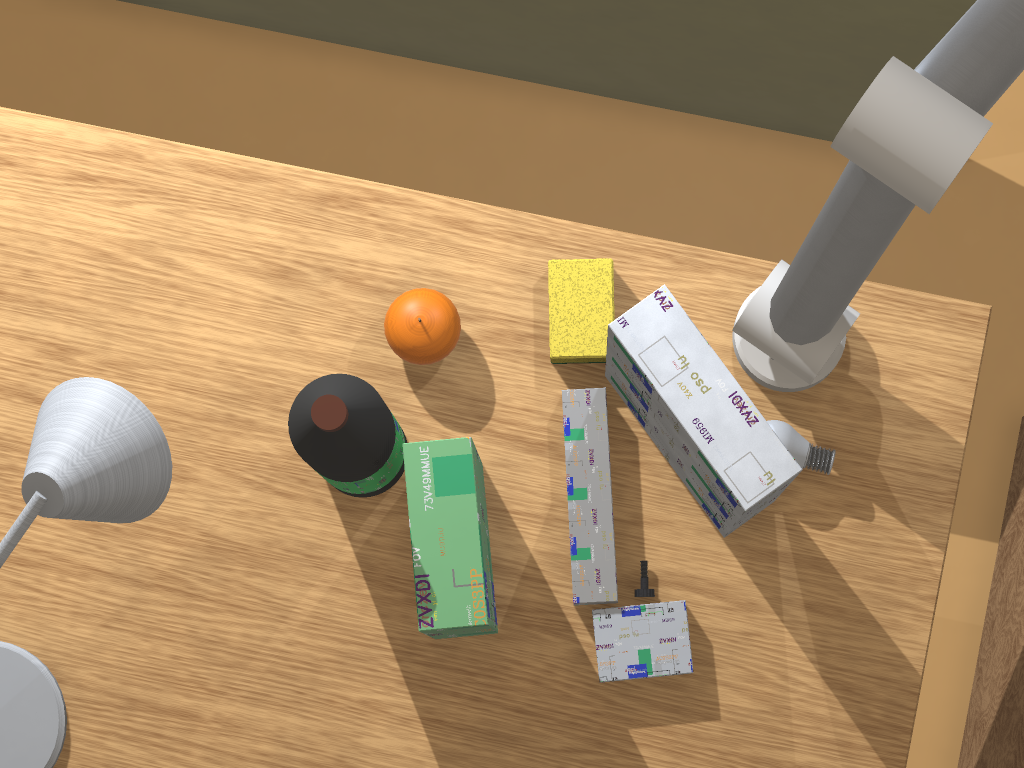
Measure the width of the sponge near (x=580, y=309) from the image. I need it in cm. Round it. Digits only.
6
Quick question, how long is the sponge near (x=580, y=309)? I need it in cm. Round it. Digits only.
10
how far is the sponge near (x=580, y=309) from the box near (x=450, y=538) in real life
I need it in cm. Round it. Digits only.
32
